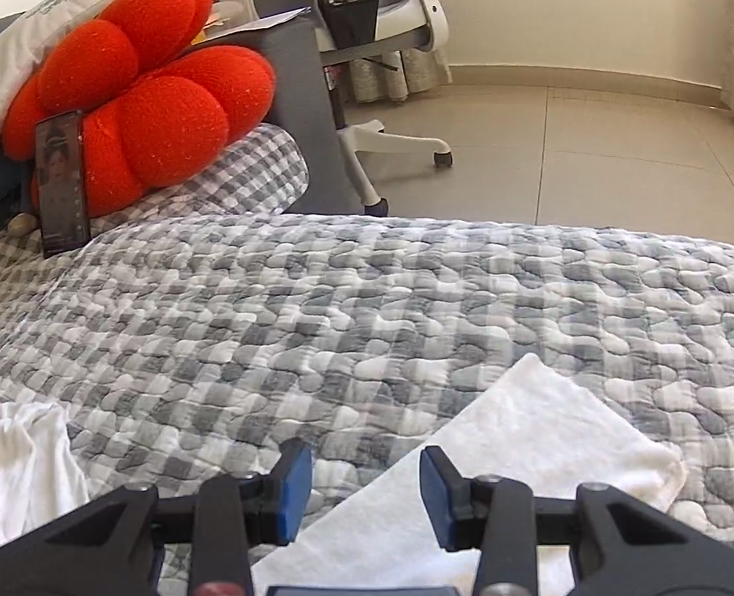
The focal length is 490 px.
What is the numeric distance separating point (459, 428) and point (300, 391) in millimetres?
85

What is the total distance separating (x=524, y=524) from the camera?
7.2 cm

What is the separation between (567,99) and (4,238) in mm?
1915

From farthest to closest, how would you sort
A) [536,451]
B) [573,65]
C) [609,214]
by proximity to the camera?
[573,65], [609,214], [536,451]

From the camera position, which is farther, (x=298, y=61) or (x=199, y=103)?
(x=298, y=61)

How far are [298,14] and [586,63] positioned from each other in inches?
62.59

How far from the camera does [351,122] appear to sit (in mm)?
1817

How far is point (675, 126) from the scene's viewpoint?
1474 millimetres

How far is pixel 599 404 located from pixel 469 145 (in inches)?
55.38

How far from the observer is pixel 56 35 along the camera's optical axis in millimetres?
518

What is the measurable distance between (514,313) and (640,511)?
0.198m

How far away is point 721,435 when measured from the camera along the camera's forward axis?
0.176 meters

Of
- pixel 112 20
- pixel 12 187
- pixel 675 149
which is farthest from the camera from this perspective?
pixel 675 149

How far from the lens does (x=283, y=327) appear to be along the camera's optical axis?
29.0 centimetres

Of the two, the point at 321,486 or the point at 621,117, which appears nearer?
the point at 321,486

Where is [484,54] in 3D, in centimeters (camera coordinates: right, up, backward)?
(51.8, 109.0, -193.7)

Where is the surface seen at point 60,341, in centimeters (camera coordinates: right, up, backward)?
(-24.5, -3.1, -33.3)

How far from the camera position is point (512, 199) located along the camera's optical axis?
1.189 meters

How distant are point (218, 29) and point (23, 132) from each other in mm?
459

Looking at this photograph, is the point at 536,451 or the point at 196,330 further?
the point at 196,330

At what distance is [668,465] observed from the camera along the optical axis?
16.8cm

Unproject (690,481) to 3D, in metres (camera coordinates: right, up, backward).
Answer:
(0.139, -0.075, -0.164)

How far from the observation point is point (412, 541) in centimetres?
17.1
